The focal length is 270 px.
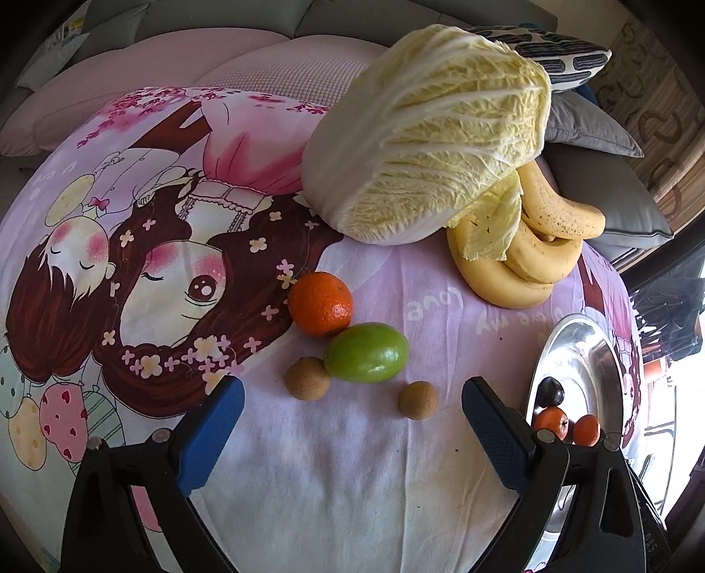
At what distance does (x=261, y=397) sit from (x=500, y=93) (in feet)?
0.65

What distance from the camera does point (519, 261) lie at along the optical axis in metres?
0.18

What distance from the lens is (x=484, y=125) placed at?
0.09 metres

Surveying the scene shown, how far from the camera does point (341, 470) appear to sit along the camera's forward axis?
14.3cm

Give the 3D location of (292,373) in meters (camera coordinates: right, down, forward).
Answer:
(-0.033, 0.039, 0.146)

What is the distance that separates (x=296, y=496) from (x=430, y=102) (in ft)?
0.71

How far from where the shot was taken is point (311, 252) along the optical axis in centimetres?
19.4

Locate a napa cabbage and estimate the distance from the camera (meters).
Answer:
[423,168], 0.114 meters

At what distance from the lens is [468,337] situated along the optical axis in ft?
0.66

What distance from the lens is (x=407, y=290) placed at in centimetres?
19.9

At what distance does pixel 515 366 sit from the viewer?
0.20 metres

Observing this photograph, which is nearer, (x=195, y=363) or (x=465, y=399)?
(x=465, y=399)

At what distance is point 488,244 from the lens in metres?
0.14

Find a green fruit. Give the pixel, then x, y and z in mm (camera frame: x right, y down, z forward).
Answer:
[367,351], at (9, 26, 144)

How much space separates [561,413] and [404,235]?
206mm

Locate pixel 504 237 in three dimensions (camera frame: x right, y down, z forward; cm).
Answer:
(8.8, -3.8, 13.4)

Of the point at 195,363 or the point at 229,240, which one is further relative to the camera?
the point at 229,240

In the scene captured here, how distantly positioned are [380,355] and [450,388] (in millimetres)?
73

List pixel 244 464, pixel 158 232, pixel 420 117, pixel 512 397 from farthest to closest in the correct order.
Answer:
pixel 512 397 → pixel 158 232 → pixel 244 464 → pixel 420 117

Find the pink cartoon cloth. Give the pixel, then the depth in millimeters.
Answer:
(353, 476), 143 millimeters
